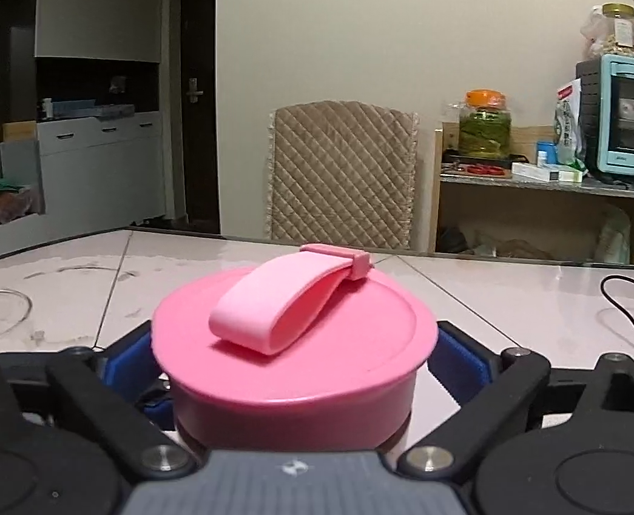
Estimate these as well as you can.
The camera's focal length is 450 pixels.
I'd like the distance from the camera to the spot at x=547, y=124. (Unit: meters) Depth: 1.16 m.
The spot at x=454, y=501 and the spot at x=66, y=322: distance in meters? Estimated: 0.46 m.
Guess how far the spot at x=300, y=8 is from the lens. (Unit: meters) Its depth is about 1.27 m.
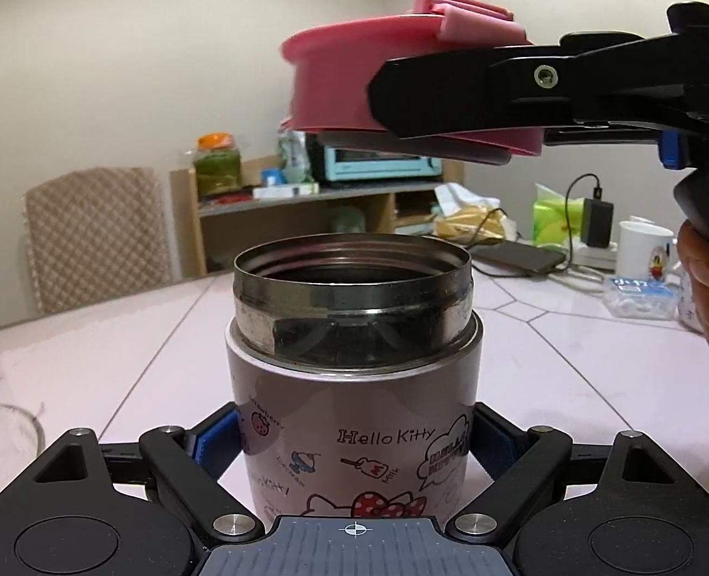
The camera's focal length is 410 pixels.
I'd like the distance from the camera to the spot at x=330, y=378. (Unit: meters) Depth: 0.09 m.
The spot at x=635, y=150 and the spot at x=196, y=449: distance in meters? Estimated: 1.10 m.
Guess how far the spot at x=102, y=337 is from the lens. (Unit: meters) Its depth is about 0.38 m.
